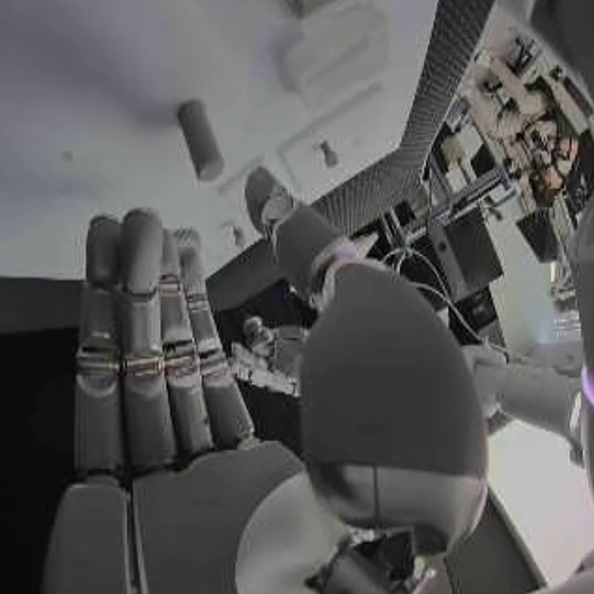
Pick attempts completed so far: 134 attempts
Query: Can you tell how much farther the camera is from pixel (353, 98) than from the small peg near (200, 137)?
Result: Something like 8.4 cm.
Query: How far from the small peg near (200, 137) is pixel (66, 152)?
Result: Looks like 7.8 cm.
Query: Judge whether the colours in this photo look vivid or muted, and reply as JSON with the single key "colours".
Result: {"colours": "muted"}
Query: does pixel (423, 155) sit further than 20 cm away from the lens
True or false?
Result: true
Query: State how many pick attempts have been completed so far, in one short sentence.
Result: 134 pick attempts have been completed so far.
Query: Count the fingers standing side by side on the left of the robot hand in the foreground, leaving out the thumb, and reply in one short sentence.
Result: There are four fingers side by side.
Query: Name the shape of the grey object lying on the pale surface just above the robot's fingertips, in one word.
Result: Cylinder
